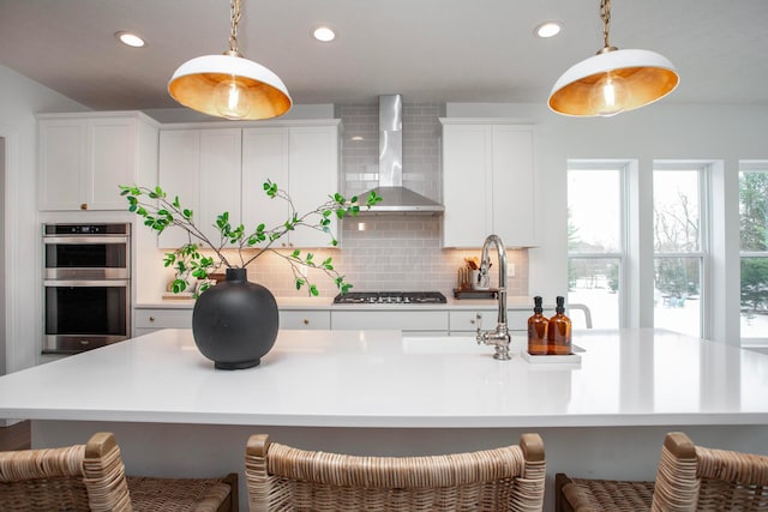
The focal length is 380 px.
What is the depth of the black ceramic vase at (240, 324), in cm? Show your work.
Endpoints: (235, 267), (235, 369)
Real span ≈ 32.4 cm
Span in pixels = 369 - 267 = 102 px
Distance from the camera = focal length · real span / span in pixels = 380 · 32.4 / 102 = 120.7 cm
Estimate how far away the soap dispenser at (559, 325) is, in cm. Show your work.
Endpoints: (559, 295), (559, 355)
Real span ≈ 21.2 cm
Span in pixels = 355 - 295 = 60 px
Distance from the camera = focal length · real span / span in pixels = 380 · 21.2 / 60 = 134.3 cm
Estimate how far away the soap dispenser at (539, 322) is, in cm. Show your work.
Endpoints: (537, 296), (537, 355)
Real span ≈ 21.5 cm
Span in pixels = 355 - 296 = 59 px
Distance from the camera = focal length · real span / span in pixels = 380 · 21.5 / 59 = 138.5 cm
